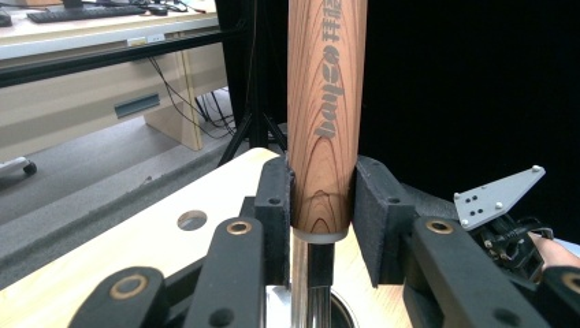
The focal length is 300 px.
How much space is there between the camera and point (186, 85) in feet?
5.015

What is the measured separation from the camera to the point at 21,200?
1370 mm

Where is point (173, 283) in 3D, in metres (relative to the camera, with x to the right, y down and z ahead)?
(-0.026, 0.026, 0.065)

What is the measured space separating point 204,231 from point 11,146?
1085 millimetres

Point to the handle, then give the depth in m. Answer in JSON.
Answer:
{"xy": [327, 103], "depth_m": 0.090}

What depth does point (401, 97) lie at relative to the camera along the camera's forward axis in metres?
1.159

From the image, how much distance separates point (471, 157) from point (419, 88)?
12.76 inches

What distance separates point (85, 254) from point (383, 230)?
19.77 inches

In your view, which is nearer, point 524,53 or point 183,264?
point 183,264

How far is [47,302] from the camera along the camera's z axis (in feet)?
1.239

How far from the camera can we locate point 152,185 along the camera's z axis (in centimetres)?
147.8

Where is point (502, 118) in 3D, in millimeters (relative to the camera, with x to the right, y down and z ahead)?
(700, -152, 972)

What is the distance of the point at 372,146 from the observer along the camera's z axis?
1.357 meters

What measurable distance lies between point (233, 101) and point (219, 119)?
0.518 m

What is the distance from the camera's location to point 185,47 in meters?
1.157

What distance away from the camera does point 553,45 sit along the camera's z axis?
2.677 feet

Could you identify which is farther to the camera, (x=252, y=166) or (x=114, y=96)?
(x=114, y=96)

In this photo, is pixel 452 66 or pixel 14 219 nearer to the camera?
pixel 452 66
